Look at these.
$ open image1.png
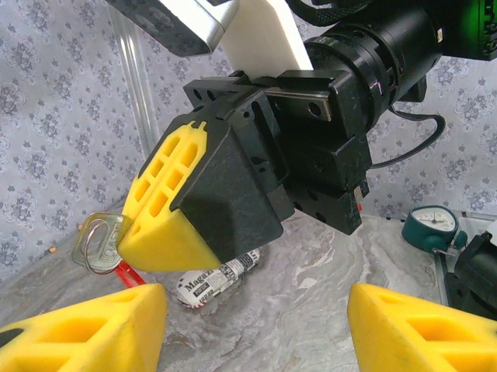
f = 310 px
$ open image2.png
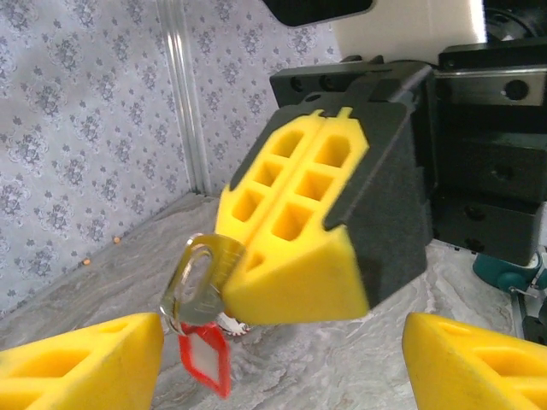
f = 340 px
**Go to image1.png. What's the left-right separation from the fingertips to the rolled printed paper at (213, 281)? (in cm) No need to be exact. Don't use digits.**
Seven centimetres to the left.

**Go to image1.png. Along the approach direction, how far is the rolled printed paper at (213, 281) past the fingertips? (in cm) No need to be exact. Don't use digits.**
Thirty centimetres.

